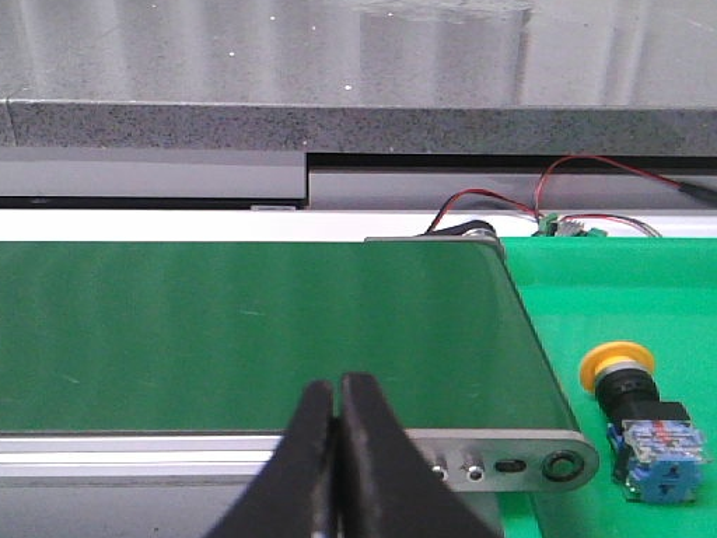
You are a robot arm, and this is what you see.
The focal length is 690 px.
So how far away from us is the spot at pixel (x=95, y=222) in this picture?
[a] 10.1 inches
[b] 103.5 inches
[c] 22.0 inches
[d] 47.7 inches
[c]
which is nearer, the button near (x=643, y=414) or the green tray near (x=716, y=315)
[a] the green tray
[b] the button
[b]
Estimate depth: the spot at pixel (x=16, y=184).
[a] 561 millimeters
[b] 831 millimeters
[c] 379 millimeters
[a]
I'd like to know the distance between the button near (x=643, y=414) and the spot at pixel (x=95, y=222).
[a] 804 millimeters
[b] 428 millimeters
[b]
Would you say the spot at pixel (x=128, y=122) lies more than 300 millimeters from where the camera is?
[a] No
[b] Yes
[b]
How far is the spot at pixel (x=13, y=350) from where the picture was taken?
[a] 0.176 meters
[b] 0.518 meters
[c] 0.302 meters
[c]
